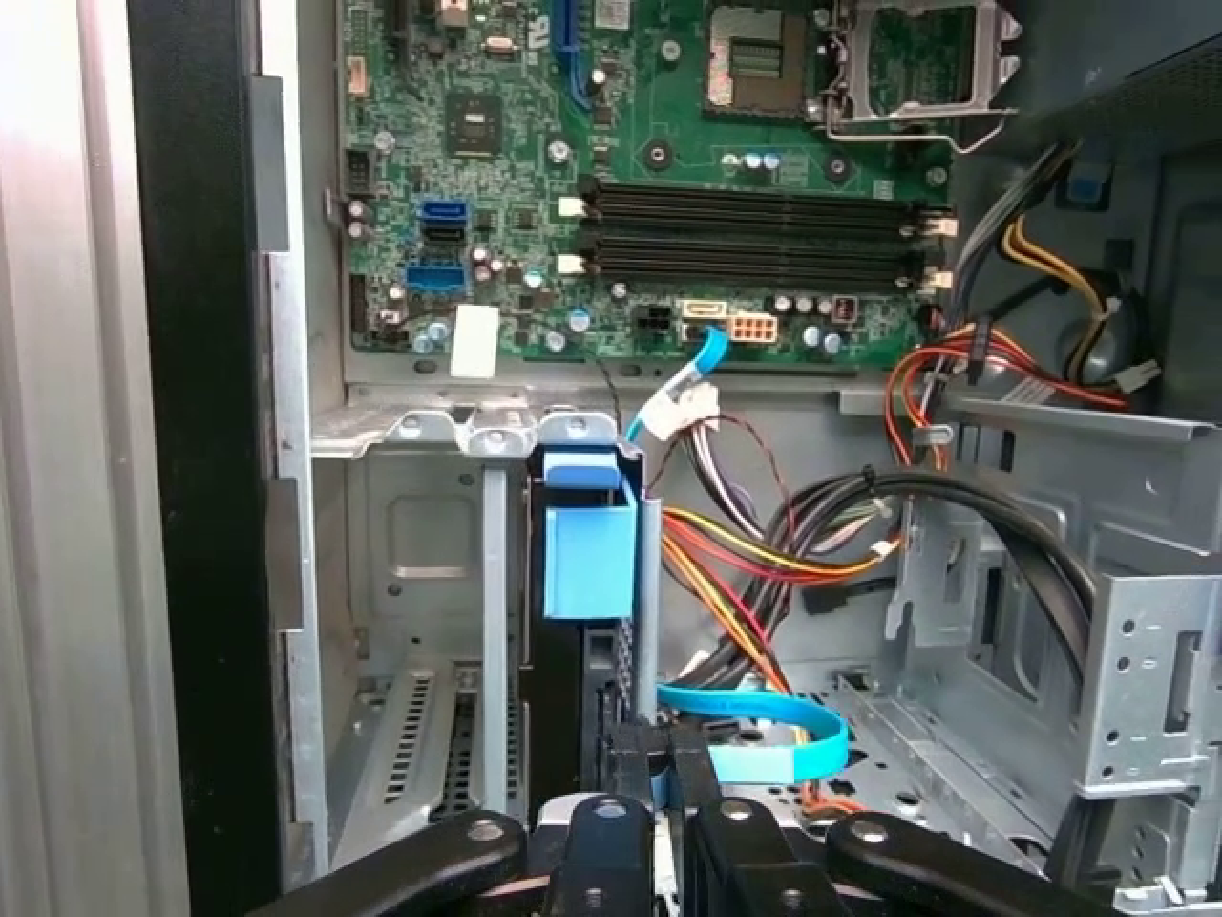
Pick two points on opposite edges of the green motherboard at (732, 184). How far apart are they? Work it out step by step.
True size ≈ 24.1 cm
Edges: (344, 184), (946, 184)
Size in the image = 946 - 344 = 602 px
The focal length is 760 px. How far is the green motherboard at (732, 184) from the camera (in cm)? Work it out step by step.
Depth = focal length · true size / size in the image = 760 · 24.1 / 602 = 30.4 cm
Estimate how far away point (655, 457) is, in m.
0.322
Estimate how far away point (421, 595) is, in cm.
32.5
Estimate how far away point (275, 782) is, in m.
0.154
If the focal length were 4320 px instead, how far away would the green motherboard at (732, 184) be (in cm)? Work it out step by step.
Depth = focal length · true size / size in the image = 4320 · 24.1 / 602 = 172.9 cm
